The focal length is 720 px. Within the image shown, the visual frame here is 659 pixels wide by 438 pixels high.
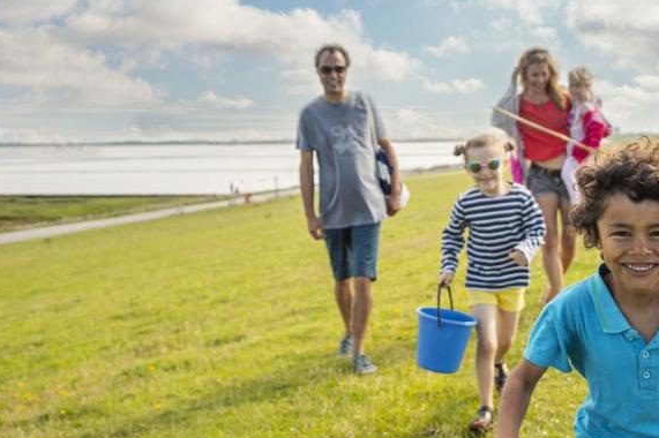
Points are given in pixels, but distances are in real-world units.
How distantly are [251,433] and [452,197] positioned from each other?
87.0 feet

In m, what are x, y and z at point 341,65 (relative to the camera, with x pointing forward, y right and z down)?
(5.87, 0.10, -1.26)

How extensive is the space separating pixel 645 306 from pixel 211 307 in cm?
1067

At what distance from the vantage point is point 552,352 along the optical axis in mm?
2306

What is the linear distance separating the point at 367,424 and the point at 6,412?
171 inches

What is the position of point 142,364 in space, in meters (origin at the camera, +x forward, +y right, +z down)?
(8.54, -2.11, 1.66)

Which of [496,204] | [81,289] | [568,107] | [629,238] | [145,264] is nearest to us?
[629,238]

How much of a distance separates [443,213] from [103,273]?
10.7 metres

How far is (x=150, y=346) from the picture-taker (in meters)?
9.94

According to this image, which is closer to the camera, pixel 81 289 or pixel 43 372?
pixel 43 372

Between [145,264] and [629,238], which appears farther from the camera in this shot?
[145,264]

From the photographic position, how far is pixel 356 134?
5988mm

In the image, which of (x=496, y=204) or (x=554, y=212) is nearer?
(x=496, y=204)

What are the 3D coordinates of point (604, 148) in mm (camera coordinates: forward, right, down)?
(2490, 976, -251)

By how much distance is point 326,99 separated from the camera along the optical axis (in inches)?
236

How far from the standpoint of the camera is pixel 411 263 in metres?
13.3

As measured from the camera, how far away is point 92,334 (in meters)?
12.0

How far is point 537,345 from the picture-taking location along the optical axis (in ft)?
7.61

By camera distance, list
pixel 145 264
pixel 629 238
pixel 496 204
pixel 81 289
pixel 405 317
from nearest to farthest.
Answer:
pixel 629 238, pixel 496 204, pixel 405 317, pixel 81 289, pixel 145 264

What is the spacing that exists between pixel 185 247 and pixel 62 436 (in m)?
20.4

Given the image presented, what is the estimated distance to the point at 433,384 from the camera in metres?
5.58

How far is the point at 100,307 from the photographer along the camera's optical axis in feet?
49.5

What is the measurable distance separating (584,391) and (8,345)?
33.2 feet
